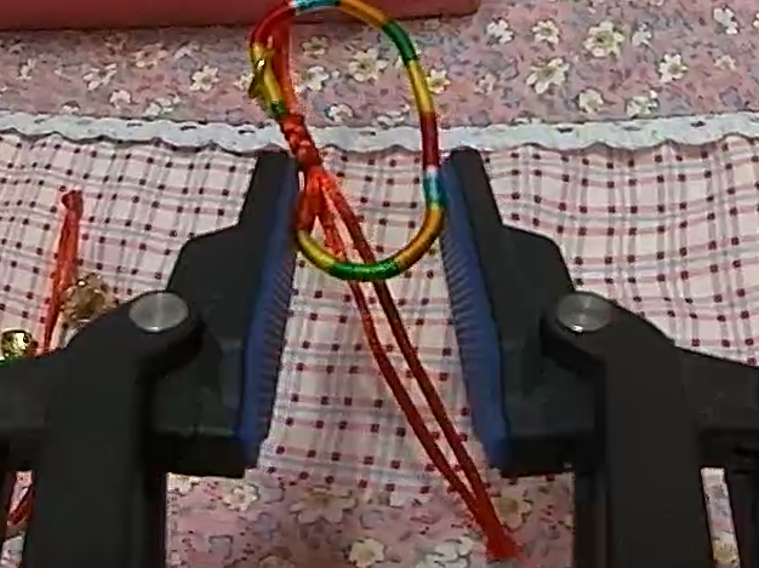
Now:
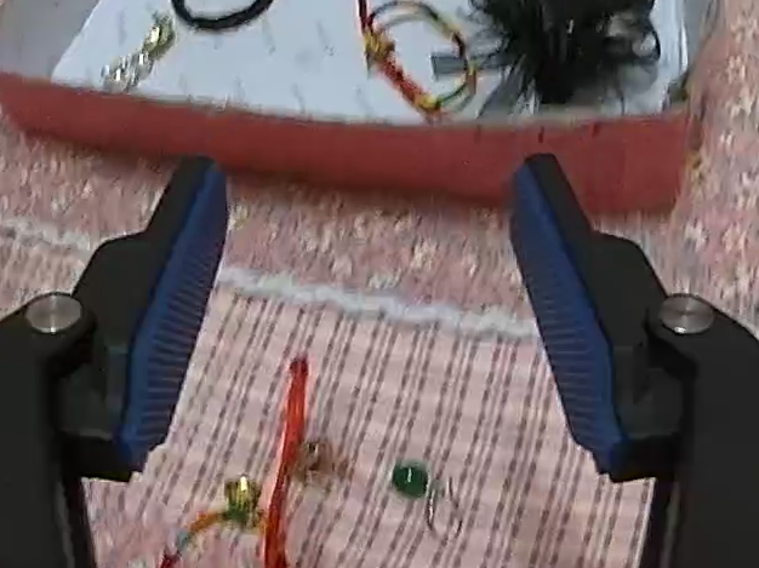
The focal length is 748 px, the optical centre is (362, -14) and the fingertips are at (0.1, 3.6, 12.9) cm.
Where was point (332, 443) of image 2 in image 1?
[104, 281]
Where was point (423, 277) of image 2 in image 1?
[201, 99]
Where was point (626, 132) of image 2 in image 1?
out of view
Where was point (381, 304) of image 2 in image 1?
[157, 130]
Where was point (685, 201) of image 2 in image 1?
[488, 2]
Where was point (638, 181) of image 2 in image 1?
out of view
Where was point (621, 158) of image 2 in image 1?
out of view
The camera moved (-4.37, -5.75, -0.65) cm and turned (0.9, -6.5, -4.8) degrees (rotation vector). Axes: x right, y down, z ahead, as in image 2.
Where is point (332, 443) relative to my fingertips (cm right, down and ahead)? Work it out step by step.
In image 1: (104, 281)
Lens distortion: too large to triangulate
Estimated depth ≈ 18.5 cm
Right of the camera ≈ -0.9 cm
Down from the camera ≈ 13.1 cm
Offset = (right, down, depth) - fingertips = (-0.9, 13.1, 18.5) - (0.1, 3.6, 12.9) = (-1.0, 9.5, 5.6) cm
If I closed now, would that point be between the fingertips? no
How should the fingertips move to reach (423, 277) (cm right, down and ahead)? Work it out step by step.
In image 1: (201, 99)
Lens distortion: too large to triangulate
Estimated depth ≈ 21.8 cm
Right of the camera ≈ 1.9 cm
Down from the camera ≈ 9.0 cm
Offset = (right, down, depth) - fingertips = (1.9, 9.0, 21.8) - (0.1, 3.6, 12.9) = (1.8, 5.4, 8.9) cm
If I closed now, would that point be between the fingertips? no
